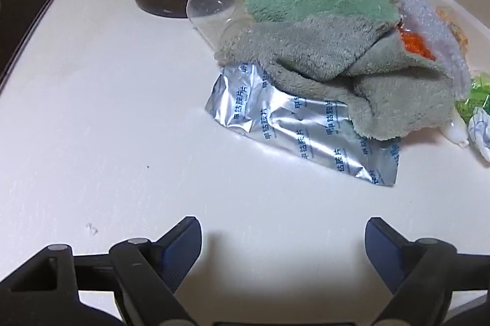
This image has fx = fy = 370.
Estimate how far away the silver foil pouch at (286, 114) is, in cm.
25.8
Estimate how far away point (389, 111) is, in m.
0.237
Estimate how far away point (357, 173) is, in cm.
24.0
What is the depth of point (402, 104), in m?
0.235
